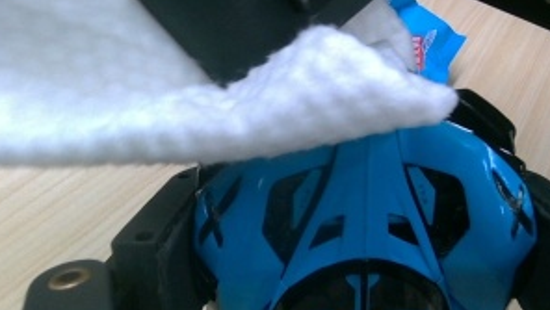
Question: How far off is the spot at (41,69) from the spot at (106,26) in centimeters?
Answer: 1.2

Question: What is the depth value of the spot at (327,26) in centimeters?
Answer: 6.9

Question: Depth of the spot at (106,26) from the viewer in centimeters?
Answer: 6.6

